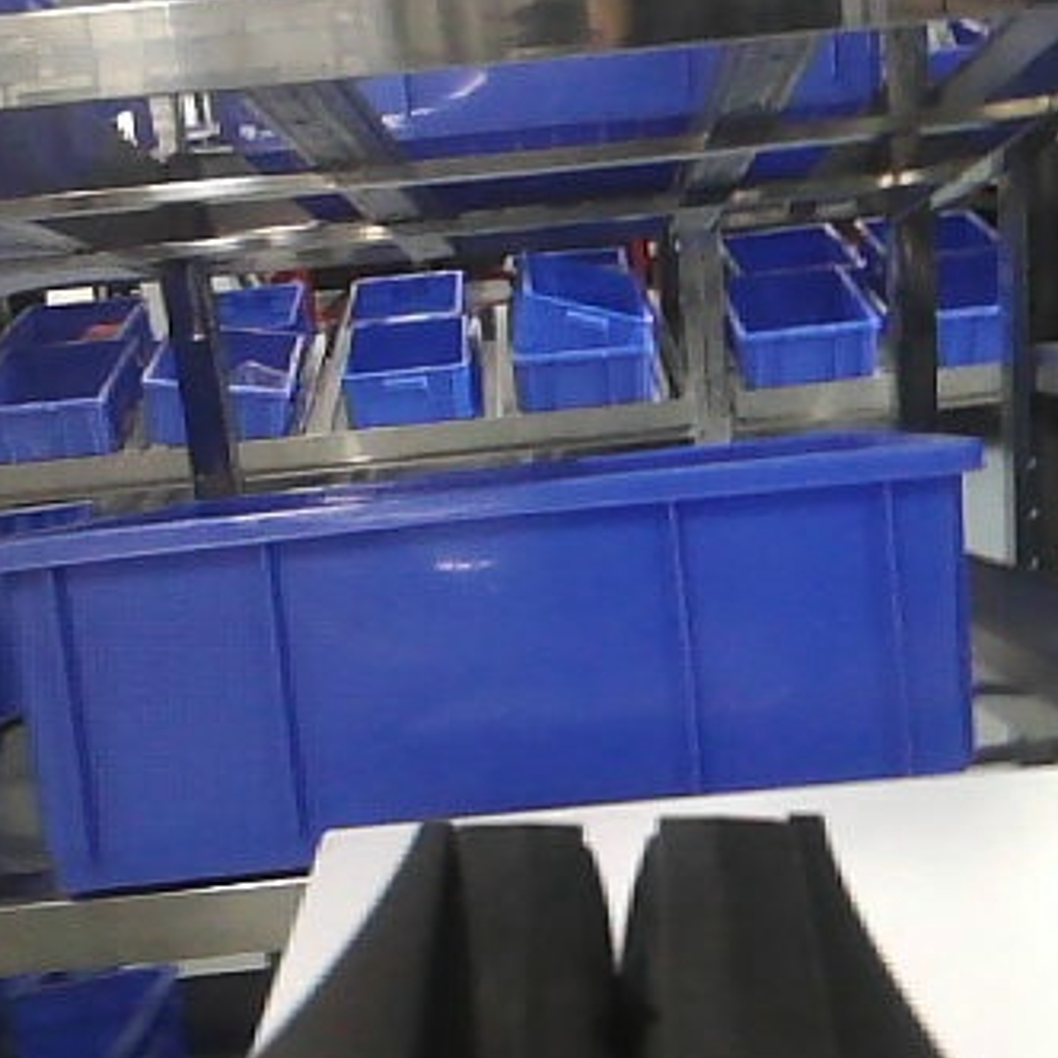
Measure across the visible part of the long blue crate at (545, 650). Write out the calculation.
Actual size ≈ 44.3 cm
Endpoints: (29, 721), (966, 593)
Size in pixels = √((966 − 29)² + (721 − 593)²) = 946 px
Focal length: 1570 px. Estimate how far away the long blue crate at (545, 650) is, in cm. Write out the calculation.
Distance = focal length × actual size / size in pixels = 1570 × 44.3 / 946 = 73.5 cm
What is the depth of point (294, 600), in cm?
72.8
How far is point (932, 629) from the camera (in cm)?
73.4
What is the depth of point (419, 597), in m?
0.729
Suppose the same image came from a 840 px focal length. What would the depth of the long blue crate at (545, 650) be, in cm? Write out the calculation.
Distance = focal length × actual size / size in pixels = 840 × 44.3 / 946 = 39.3 cm
